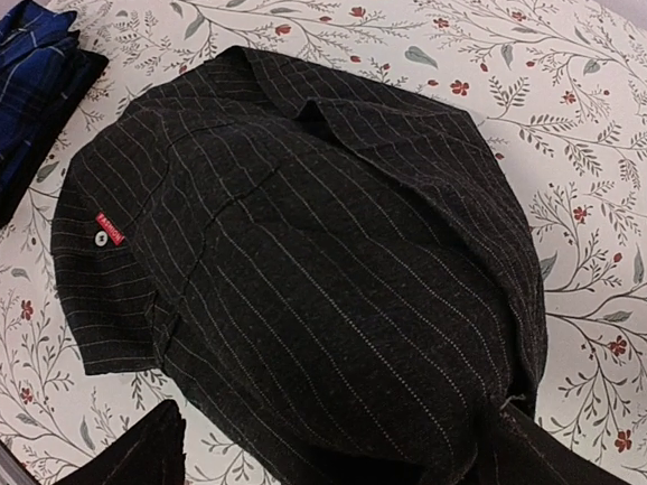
Question: Horizontal and vertical move so the jaws point at the cloth seen at (317, 258), in inches? Tell me briefly.
Answer: 0.2 in to the left and 0.6 in up, roughly.

Question: In the direction the gripper is pointing, how far off is the cloth seen at (317, 258), in inches? Answer in a sentence.
Answer: It's 2.5 in.

